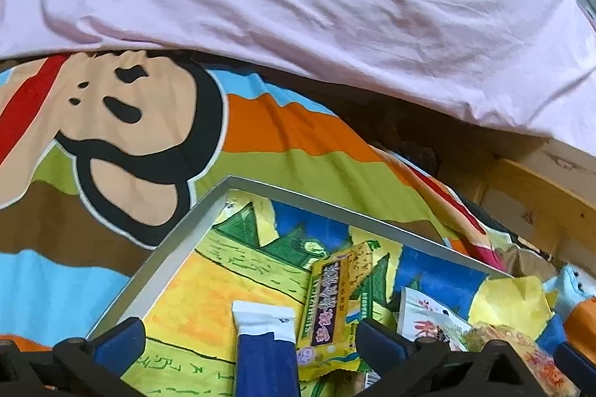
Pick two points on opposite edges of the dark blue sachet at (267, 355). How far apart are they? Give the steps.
True size: about 3.7 cm
Endpoints: (236, 356), (296, 355)
Size in the image = sqrt((296 - 236)^2 + (356 - 355)^2) = 60 px
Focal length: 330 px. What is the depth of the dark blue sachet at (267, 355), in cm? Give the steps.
Distance = focal length * true size / size in the image = 330 * 3.7 / 60 = 20.4 cm
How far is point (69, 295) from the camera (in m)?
0.206
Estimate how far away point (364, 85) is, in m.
0.394
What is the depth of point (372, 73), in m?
0.379
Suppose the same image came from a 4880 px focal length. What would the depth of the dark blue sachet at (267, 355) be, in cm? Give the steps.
Distance = focal length * true size / size in the image = 4880 * 3.7 / 60 = 300.9 cm
